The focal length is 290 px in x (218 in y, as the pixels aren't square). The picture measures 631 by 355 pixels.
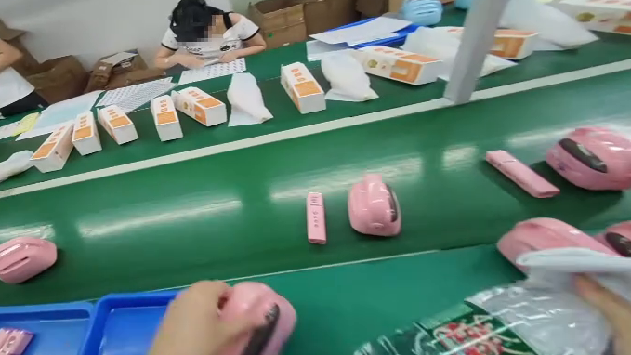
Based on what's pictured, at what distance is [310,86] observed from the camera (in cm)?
86.6

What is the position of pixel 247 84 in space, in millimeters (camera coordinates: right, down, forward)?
(-204, -404, 924)

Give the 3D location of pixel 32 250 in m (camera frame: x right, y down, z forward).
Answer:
(-0.584, 0.230, 0.534)

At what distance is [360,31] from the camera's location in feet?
3.890

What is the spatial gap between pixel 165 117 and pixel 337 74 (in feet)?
1.971

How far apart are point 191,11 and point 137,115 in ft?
2.030

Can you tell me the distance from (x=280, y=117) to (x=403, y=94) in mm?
356

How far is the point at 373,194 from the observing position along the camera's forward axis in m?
0.580

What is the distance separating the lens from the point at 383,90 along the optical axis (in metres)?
0.945

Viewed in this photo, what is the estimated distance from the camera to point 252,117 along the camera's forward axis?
0.869 m

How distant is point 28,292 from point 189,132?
0.647 metres

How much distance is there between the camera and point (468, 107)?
95.2 cm

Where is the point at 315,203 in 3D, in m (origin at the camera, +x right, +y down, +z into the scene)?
(-0.004, 0.066, 0.658)

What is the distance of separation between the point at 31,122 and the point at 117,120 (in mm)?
735

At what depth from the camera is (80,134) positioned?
80.1 cm

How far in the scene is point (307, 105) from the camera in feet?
2.871

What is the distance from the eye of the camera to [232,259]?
27.95 inches

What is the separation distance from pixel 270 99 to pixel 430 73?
47.0 centimetres
